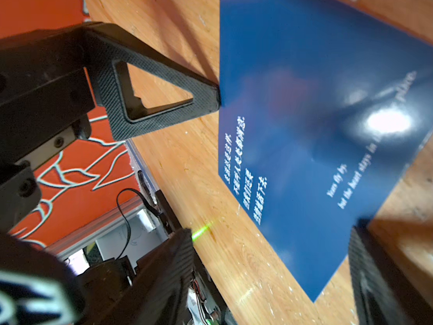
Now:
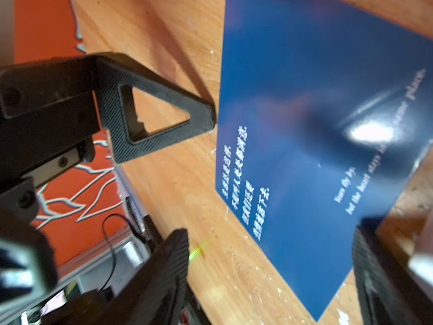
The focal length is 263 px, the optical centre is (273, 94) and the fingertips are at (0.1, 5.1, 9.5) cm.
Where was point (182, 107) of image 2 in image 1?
[184, 87]
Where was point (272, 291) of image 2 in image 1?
[283, 288]
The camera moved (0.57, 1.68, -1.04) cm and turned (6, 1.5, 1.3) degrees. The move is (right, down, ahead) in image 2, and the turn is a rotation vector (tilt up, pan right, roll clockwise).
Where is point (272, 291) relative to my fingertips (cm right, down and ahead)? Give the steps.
Match in image 1: (283, 288)
Lens distortion: small
Corrected for the turn = (283, 288) rotated by (-6, -1.5, -1.3) degrees = (282, 334)
Parallax in y = 334 - 291 = 43 px
Pixels from centre = 334 - 94 = 240 px
Depth = (focal length × move down - pixels from centre × move ahead) / parallax = (263 × 1.68 - 240 × (-1.04)) / 43 = (441.84 - (-249.6)) / 43 = 691.44 / 43 = 16.1 cm
Right of the camera ≈ -0.1 cm
Down from the camera ≈ 11.3 cm
Offset = (right, down, depth) - fingertips = (-0.1, 11.3, 16.1) - (0.1, 5.1, 9.5) = (-0.2, 6.2, 6.6) cm
Between the fingers? no
